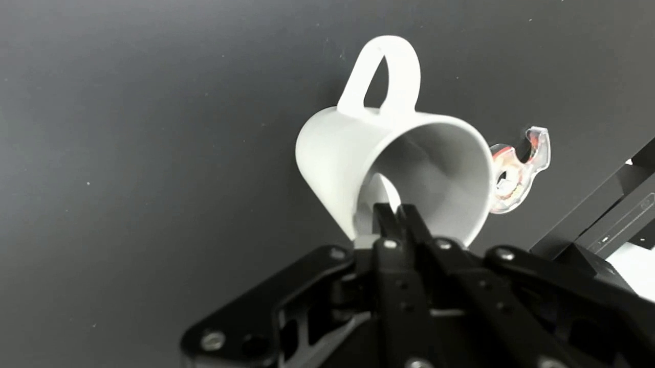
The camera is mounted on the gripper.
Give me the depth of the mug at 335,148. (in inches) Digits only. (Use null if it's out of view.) 8.2
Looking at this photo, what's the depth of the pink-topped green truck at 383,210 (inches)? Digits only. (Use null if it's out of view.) null
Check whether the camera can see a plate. no
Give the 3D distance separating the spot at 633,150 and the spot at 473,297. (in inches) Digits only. 18.2
